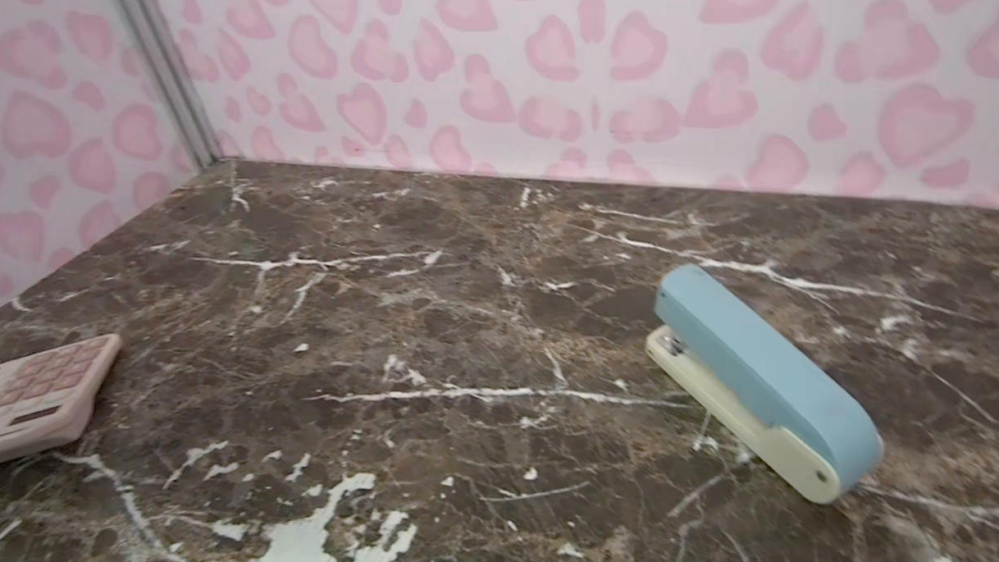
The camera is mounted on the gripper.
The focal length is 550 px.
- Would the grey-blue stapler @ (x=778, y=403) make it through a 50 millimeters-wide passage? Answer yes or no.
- No
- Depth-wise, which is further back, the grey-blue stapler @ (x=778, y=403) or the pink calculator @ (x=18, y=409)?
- The pink calculator is the more distant one.
